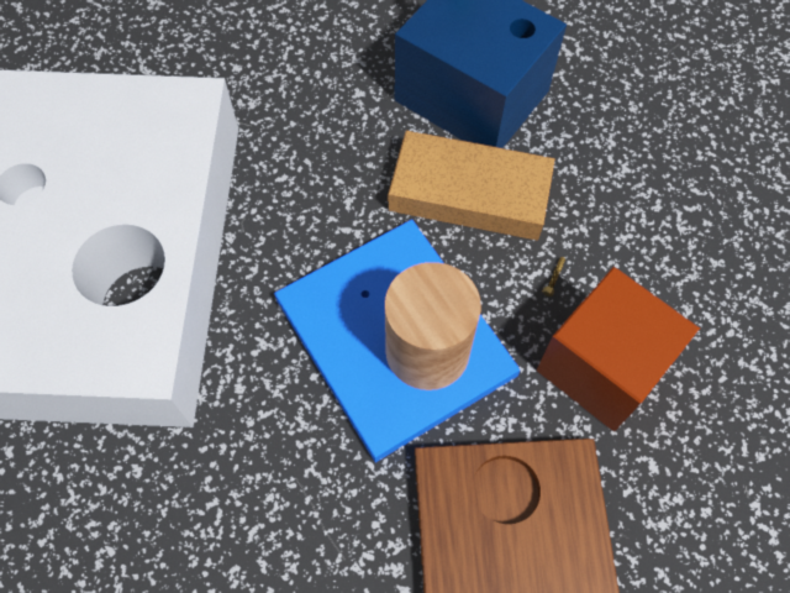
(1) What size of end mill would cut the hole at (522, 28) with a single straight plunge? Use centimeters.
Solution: 1.3
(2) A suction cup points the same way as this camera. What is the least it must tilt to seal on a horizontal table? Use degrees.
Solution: 25
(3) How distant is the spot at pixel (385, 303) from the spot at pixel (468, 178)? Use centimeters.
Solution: 10.8
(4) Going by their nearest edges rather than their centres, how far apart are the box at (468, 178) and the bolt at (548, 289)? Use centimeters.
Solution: 1.5
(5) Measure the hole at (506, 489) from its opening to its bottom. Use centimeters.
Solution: 0.6
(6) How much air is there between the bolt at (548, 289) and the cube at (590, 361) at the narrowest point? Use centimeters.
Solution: 1.8
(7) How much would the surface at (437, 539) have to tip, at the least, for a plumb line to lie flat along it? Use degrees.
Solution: 90
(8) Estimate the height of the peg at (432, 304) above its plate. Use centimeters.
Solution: 5.1
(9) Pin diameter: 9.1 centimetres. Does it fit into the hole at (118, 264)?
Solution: no
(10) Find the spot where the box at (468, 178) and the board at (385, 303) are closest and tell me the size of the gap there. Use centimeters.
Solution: 0.7
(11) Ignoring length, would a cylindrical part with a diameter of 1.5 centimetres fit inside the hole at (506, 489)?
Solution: yes
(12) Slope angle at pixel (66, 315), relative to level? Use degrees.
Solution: 0
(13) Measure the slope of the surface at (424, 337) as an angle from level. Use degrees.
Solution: 0
